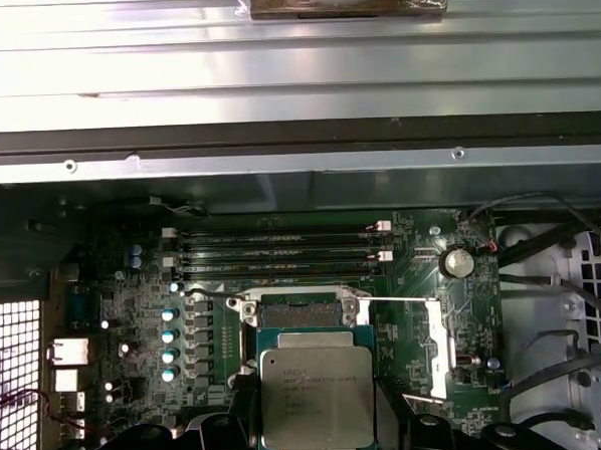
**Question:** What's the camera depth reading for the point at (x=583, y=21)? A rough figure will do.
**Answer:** Looks like 13 in.

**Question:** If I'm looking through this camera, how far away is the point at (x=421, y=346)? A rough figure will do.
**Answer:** Estimated at 11 in.

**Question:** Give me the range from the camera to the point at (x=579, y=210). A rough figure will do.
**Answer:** About 11 in from the camera.

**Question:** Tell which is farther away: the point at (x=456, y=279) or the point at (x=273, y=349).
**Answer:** The point at (x=456, y=279) is farther.

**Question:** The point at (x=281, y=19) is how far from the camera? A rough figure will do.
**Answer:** Roughly 13 in from the viewpoint.

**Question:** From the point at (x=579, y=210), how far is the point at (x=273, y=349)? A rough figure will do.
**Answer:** Roughly 10 in in a straight line.

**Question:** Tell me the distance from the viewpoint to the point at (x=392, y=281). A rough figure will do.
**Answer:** The point at (x=392, y=281) sits about 11 in away.

